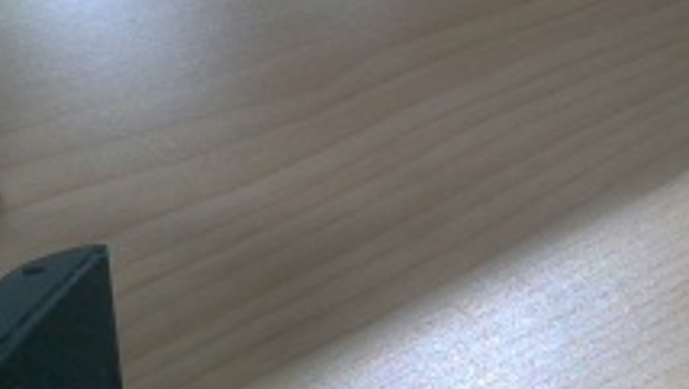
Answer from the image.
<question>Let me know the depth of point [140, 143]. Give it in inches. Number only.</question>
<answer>6.6</answer>
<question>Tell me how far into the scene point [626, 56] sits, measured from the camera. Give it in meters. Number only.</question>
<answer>0.205</answer>
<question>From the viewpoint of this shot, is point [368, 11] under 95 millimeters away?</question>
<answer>Nope</answer>
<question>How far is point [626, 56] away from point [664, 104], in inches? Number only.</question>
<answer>0.9</answer>
